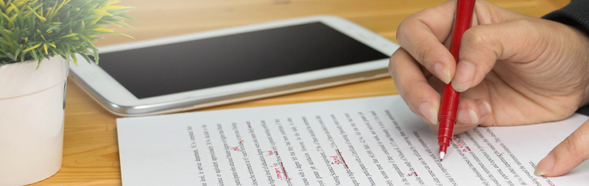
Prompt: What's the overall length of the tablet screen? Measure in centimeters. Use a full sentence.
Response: Measured along its longest side, the tablet screen is about 18.4 centimeters.

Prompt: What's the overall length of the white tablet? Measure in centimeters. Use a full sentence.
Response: Measured along its longest side, the white tablet is about 20.5 centimeters.

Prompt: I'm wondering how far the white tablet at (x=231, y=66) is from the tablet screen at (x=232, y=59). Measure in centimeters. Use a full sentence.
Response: The segment joining the tablet screen at (x=232, y=59) and the white tablet at (x=231, y=66) has a length of 1.0 centimeters.

